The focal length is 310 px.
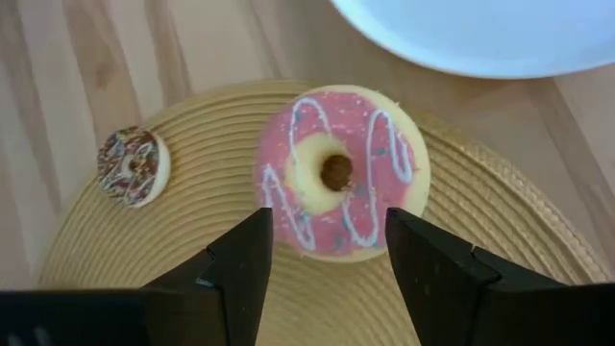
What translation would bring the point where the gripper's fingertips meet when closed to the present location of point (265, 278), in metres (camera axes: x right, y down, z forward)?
(-0.022, 0.013, -0.016)

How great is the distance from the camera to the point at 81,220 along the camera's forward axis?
218mm

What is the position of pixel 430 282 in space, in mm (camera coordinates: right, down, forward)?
(31, 27, 77)

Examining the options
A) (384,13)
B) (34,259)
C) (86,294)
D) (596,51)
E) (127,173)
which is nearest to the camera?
(86,294)

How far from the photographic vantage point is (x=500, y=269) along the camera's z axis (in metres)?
0.06

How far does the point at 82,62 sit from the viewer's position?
0.748 ft

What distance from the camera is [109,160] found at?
7.52 inches

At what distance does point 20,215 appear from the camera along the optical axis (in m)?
0.24

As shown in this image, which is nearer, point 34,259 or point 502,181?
point 502,181

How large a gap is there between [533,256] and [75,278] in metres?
0.28

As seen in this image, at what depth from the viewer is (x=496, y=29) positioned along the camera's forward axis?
0.14m

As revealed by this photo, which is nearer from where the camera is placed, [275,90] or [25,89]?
[275,90]

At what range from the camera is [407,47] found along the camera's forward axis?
147 mm

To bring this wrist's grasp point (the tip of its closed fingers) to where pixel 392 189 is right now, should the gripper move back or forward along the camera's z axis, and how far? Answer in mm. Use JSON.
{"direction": "forward", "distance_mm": 20}

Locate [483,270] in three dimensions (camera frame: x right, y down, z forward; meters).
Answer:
(0.036, 0.020, 0.063)

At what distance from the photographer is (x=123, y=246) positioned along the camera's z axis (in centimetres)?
20.5

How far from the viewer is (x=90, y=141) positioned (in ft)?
0.73

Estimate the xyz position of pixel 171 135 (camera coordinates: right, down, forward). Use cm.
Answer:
(-8.5, -2.3, 19.8)

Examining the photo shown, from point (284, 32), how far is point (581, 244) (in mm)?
179

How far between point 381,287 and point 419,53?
11.5 cm

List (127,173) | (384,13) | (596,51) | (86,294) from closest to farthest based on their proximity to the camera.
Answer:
1. (86,294)
2. (596,51)
3. (384,13)
4. (127,173)

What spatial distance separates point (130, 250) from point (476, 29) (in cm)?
23.6

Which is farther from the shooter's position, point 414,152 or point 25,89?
point 25,89

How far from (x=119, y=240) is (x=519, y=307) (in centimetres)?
22.3

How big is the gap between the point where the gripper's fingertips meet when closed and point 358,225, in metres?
0.03

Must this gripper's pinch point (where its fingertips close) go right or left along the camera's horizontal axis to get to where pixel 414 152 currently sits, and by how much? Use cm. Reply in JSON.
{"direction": "right", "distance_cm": 3.5}

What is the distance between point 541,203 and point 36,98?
0.34m
